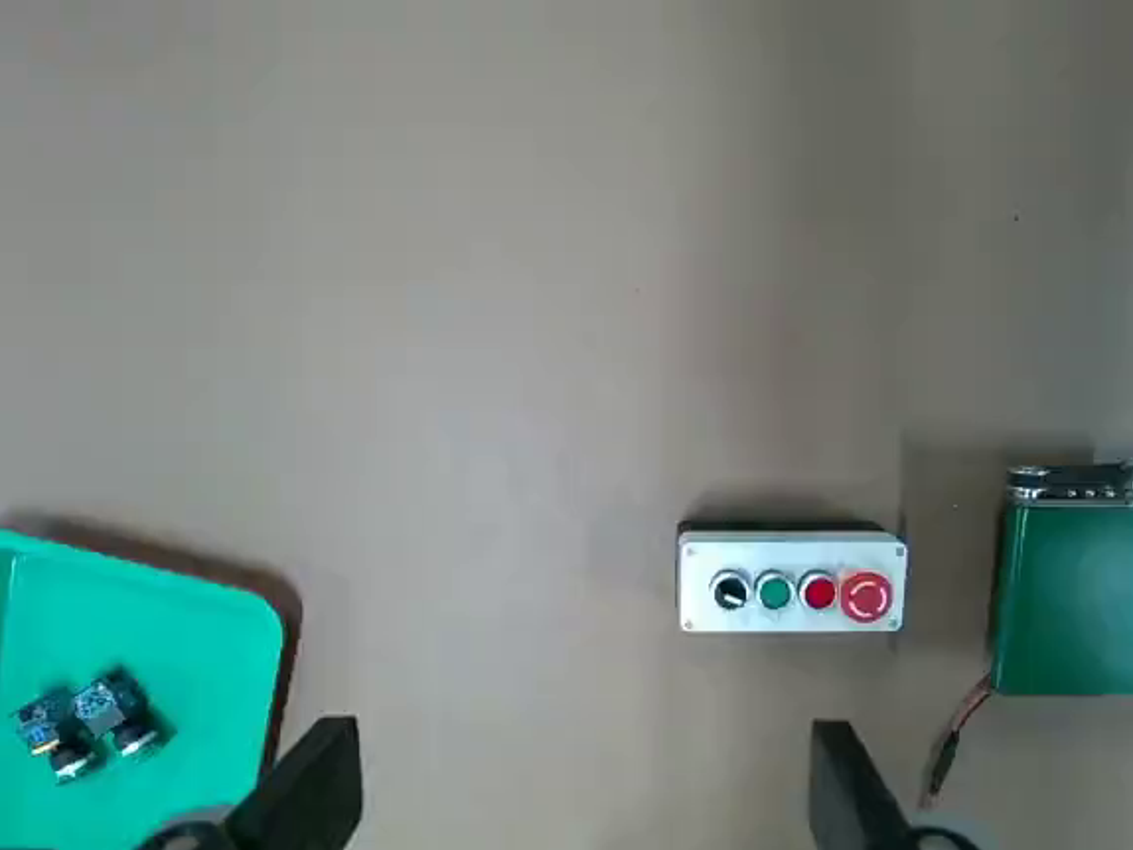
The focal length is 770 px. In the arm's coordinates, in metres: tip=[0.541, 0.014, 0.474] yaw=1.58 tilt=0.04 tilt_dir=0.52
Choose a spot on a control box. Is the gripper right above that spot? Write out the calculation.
Control box: at (743, 580)
Spot straight below the gripper: (618, 451)
Gap right in the image: about 0.093 m
Gap up in the image: about -0.090 m
Image right, in the arm's axes = (cos(yaw), sin(yaw)) = (cos(1.58), sin(1.58)) = (-0.009, 1.000)
Image up, in the arm's axes = (-sin(yaw), cos(yaw)) = (-1.000, -0.009)
Move = gap right * image right + gap up * image up = 0.093 * (-0.009, 1.000) + (-0.090) * (-1.000, -0.009) = (0.089, 0.094) m
New position = tip + move = (0.541, 0.014) + (0.089, 0.094) = (0.630, 0.108) m
Length of the move = sqrt(0.089^2 + 0.094^2) = 0.129 m
Lined up (within 0.02 m)? 0.129 >= 0.02, so no
